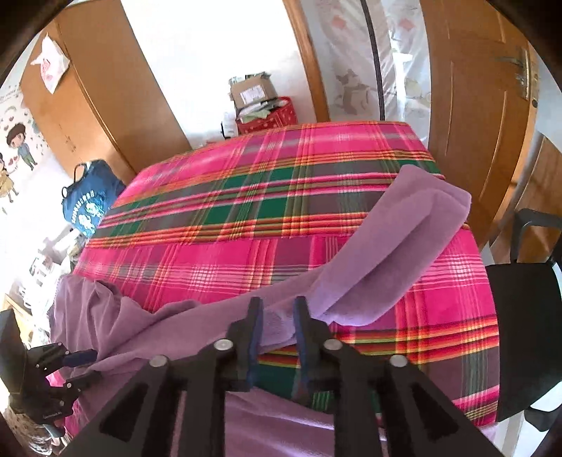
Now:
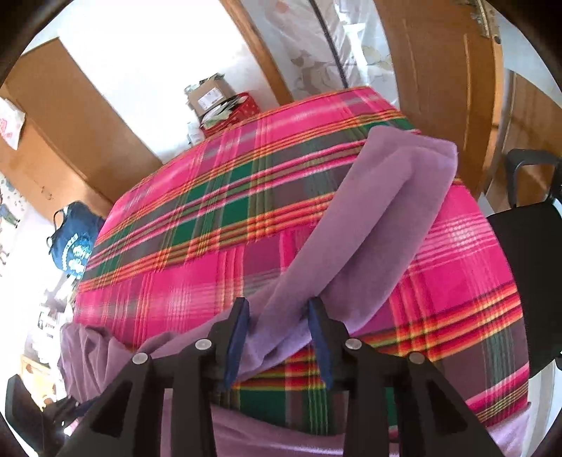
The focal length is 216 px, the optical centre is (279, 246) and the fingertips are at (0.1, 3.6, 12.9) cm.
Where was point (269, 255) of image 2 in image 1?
[300, 252]
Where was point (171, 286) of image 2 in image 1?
[197, 260]
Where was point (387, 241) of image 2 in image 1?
[399, 263]
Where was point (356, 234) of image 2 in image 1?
[377, 253]
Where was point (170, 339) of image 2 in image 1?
[190, 307]
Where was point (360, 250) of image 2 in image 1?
[378, 266]
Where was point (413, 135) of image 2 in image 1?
[437, 179]
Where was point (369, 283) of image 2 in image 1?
[380, 292]
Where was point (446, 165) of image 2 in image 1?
[460, 211]
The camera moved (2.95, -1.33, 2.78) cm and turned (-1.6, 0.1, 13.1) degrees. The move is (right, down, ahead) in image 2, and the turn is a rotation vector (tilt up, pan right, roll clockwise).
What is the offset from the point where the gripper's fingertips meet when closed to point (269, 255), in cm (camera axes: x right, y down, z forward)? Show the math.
Match in image 1: (300, 252)
Lens distortion: small
Corrected for the turn = (300, 252) rotated by (1.6, -0.1, -13.1) degrees = (300, 241)
Disparity in x = 300 − 269 = 31 px
Pixels from centre = 300 − 279 = 21 px
Depth = (focal length × move right − pixels from centre × move ahead) ÷ disparity = (216 × 2.95 − 21 × 2.78) ÷ 31 = (637.2 − 58.38) ÷ 31 = 578.82 ÷ 31 = 18.7 cm
Right of the camera = (x − centre x) × depth ÷ focal length = (269 − 279) × 18.7 ÷ 216 = -0.9 cm
Down from the camera = (y − centre y) × depth ÷ focal length = (255 − 246) × 18.7 ÷ 216 = 0.8 cm
Offset = (right, down, depth) − fingertips = (-0.9, 0.8, 18.7) − (0.1, 3.6, 12.9) = (-1.0, -2.8, 5.8) cm
Between the fingers? no
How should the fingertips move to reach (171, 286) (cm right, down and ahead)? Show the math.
Match in image 1: (197, 260)
Lens distortion: too large to triangulate
Depth by eye ≈ 22.1 cm
Right of the camera ≈ -12.3 cm
Down from the camera ≈ 4.5 cm
Offset = (right, down, depth) − fingertips = (-12.3, 4.5, 22.1) − (0.1, 3.6, 12.9) = (-12.4, 0.9, 9.2) cm
Between the fingers? no
